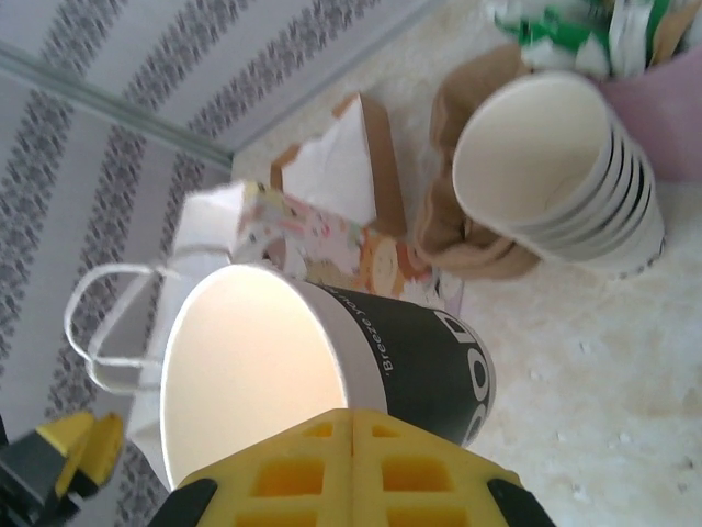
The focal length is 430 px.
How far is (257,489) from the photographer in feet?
0.215

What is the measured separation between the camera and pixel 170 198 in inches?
35.93

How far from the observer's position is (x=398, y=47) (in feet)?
2.103

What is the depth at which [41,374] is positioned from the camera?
687mm

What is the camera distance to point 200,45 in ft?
2.378

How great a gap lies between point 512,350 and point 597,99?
0.257 metres

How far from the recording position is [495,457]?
0.398 metres

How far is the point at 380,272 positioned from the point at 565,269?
172 millimetres

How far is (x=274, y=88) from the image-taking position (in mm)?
816

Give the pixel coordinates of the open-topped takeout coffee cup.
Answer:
[329, 351]

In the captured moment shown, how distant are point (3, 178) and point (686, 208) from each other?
3.038 ft

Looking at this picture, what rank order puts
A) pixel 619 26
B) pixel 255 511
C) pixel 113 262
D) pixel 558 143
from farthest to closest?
pixel 113 262 → pixel 558 143 → pixel 619 26 → pixel 255 511

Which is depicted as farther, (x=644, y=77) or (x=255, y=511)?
(x=644, y=77)

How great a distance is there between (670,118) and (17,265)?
0.865 m

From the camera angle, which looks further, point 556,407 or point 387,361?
point 556,407

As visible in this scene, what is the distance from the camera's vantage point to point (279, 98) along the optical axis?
841 millimetres

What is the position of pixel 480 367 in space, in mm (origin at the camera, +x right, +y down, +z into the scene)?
(48, 37, 159)

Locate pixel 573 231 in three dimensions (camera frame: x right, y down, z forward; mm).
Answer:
(125, -21, 242)
